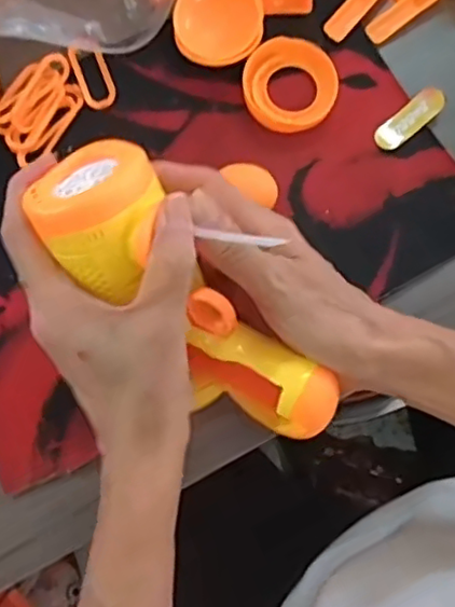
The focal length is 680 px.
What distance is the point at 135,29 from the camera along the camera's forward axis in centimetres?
42.7

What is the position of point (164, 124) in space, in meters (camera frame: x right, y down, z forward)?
(-0.040, -0.114, 0.425)

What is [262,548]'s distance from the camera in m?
0.478

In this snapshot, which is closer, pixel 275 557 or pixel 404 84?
pixel 404 84

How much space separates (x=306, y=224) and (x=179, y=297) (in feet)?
0.495

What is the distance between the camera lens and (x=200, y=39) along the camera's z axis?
0.417 metres

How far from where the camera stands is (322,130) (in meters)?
0.415

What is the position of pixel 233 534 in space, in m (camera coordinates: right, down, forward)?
(0.004, 0.160, 0.478)

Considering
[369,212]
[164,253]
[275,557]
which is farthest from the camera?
[275,557]

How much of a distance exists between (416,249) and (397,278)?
0.070 feet

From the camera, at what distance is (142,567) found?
30.4cm

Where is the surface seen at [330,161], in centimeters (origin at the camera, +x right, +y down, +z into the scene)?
(6.4, -8.8, 41.2)

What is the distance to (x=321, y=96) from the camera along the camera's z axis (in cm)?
41.9

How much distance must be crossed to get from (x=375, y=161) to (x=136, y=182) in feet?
0.588

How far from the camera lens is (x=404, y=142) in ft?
1.353

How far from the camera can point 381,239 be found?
0.404 m

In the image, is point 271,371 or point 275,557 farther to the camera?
point 275,557

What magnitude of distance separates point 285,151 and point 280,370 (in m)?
0.168

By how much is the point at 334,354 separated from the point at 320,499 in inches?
11.76

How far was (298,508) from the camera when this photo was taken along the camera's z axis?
53.3cm

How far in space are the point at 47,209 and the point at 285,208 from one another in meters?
0.164

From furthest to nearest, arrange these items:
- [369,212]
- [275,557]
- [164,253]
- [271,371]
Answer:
[275,557], [369,212], [271,371], [164,253]

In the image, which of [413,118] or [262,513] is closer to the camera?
[413,118]
